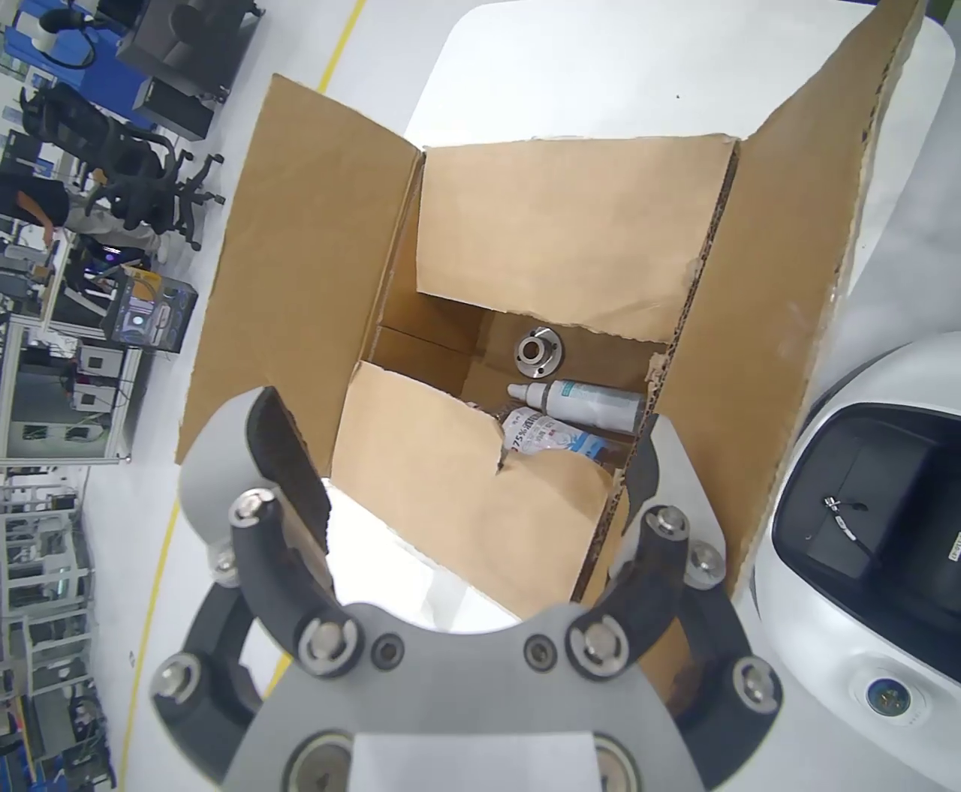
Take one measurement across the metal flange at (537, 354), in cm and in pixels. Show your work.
True span ≈ 5.4 cm
Edge pixels: (516, 364), (562, 344)
Span in the image = √((562 - 516)² + (364 - 344)²) = 50 px
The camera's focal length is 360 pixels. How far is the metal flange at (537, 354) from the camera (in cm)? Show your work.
Distance from the camera = focal length × true span / span in the image = 360 × 5.4 / 50 = 38.9 cm
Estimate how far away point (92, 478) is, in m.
3.305
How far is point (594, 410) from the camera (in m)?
0.315
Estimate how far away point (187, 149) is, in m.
2.704
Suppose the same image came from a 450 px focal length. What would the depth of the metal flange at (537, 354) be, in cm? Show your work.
Distance from the camera = focal length × true span / span in the image = 450 × 5.4 / 50 = 48.6 cm
